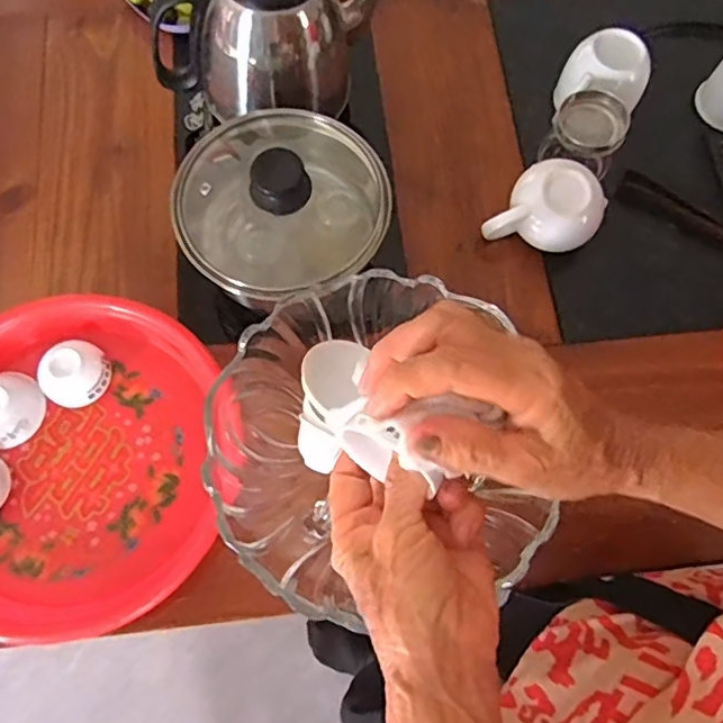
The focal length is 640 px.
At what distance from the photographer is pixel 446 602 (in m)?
0.275

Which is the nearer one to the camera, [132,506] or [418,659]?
[418,659]

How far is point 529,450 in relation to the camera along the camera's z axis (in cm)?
27.8

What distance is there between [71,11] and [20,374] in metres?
0.378

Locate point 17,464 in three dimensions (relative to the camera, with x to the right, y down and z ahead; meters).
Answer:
(-0.271, 0.082, 0.507)

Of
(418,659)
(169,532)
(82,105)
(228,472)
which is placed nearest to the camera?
(418,659)

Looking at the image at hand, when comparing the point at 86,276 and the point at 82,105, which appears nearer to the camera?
the point at 86,276

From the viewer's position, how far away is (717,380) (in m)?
0.549

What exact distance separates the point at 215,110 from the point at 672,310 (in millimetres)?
451

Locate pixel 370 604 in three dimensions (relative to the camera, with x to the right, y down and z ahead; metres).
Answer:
(0.004, 0.106, 0.281)

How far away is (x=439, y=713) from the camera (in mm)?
263

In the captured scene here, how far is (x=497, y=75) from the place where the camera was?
0.631 m

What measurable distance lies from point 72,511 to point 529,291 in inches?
16.29

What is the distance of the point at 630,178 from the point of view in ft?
1.917

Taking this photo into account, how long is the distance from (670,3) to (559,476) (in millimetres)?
615

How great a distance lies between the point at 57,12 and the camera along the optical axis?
0.642 m

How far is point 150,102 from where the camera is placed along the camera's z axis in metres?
0.616

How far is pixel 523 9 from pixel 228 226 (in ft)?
1.246

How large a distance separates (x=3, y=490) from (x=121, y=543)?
0.324 ft

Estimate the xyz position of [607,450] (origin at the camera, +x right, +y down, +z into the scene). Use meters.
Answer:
(0.108, 0.039, 0.283)

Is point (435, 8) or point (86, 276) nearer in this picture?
point (86, 276)

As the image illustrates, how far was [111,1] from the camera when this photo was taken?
2.113 feet

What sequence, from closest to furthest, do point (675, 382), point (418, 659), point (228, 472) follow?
point (418, 659), point (228, 472), point (675, 382)
